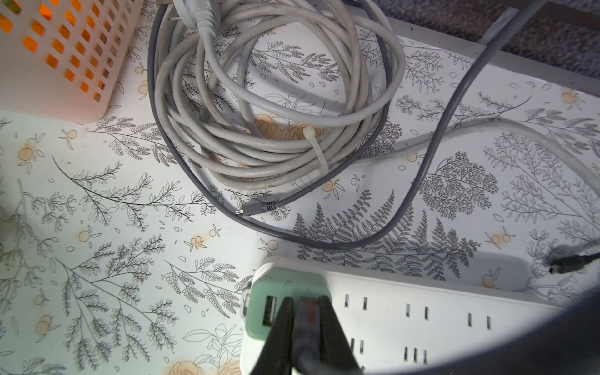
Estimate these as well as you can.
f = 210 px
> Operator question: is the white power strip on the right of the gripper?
Yes.
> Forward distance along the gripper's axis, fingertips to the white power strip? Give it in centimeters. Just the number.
2.7
